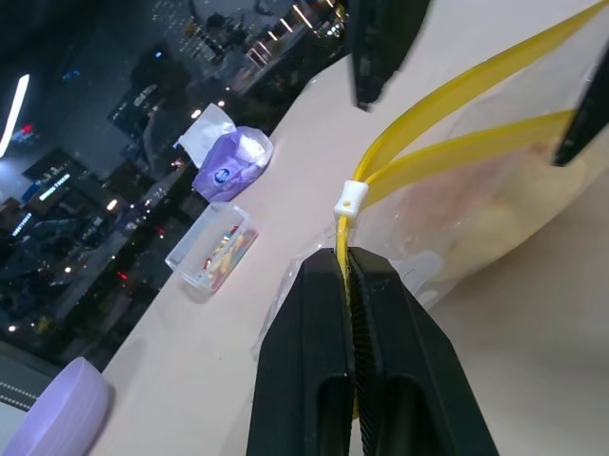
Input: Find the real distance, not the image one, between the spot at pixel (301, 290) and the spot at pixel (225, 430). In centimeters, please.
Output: 19.8 cm.
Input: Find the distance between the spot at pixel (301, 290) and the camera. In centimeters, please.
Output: 7.5 cm.
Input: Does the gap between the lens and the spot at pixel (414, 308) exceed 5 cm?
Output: Yes.
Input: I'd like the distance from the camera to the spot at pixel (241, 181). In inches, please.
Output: 23.0 in.
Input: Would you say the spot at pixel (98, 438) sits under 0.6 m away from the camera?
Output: Yes.
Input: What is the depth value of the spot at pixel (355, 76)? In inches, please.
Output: 4.1 in.
